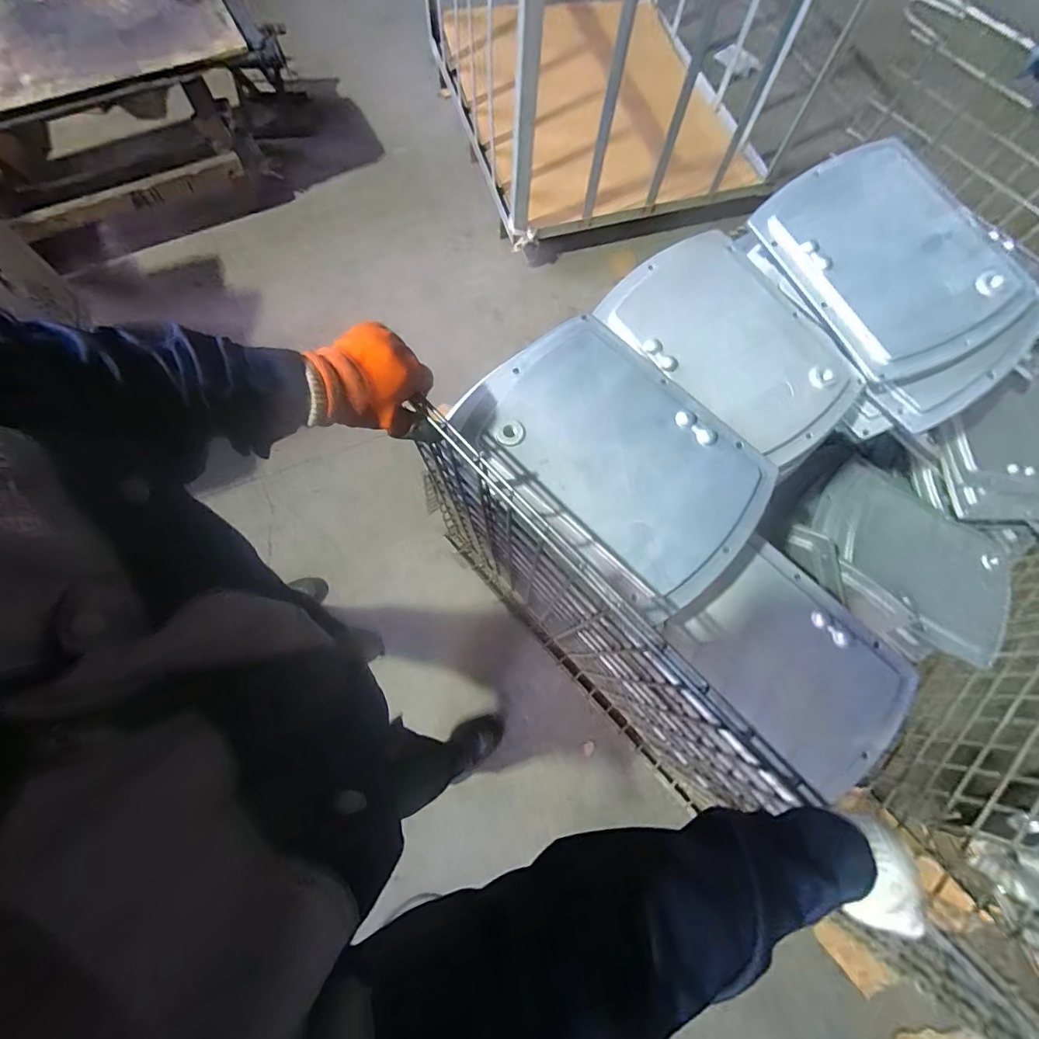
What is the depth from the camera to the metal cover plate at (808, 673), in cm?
63.8
